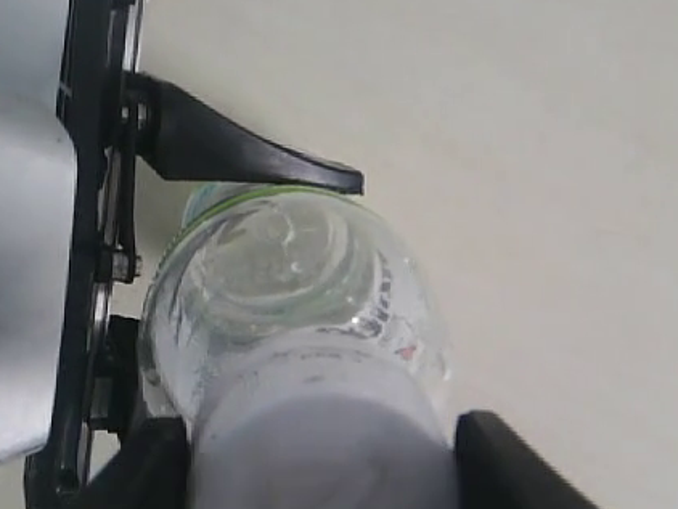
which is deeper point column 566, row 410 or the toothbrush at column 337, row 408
Not in view
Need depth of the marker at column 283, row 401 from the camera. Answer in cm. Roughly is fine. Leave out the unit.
Can't see any marker
